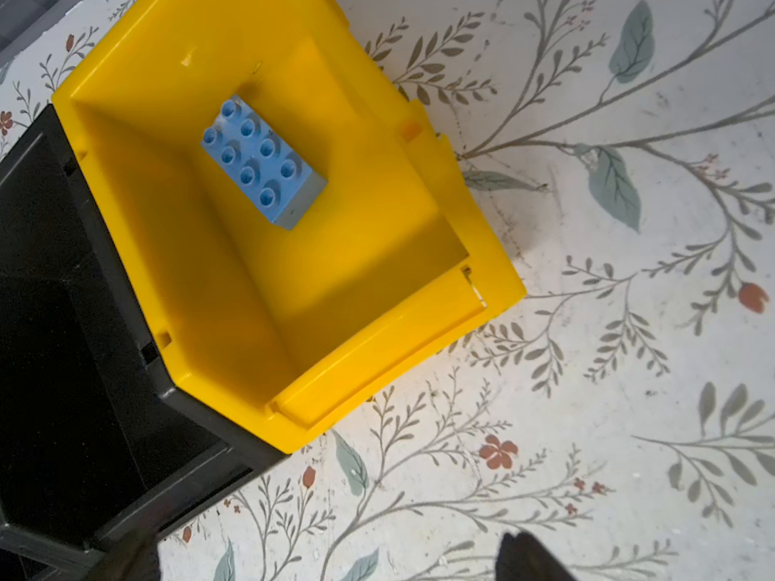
The length of the blue lego is what in centimetres? Round it. Answer in JSON.
Answer:
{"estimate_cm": 7}
The length of the yellow bin is what in centimetres? Round it. Answer in JSON.
Answer:
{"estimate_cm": 18}
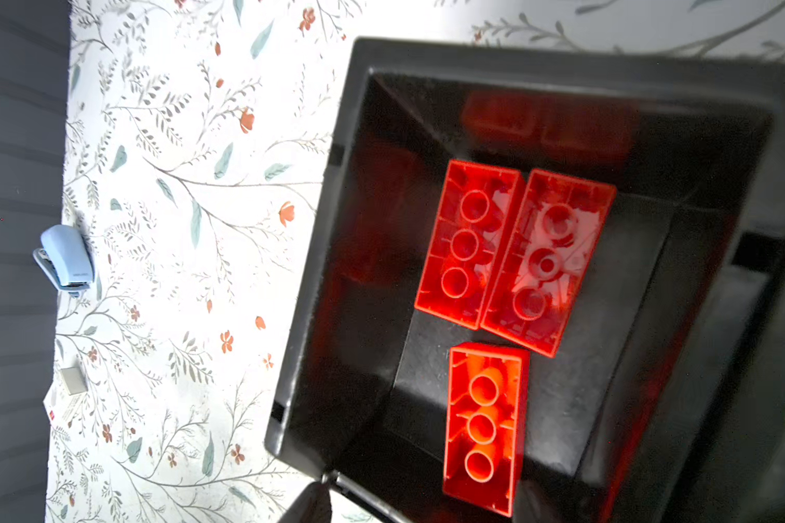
The length of the red lego at (487,371) is what in centimetres? Round it. Answer in JSON.
Answer:
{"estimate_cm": 7}
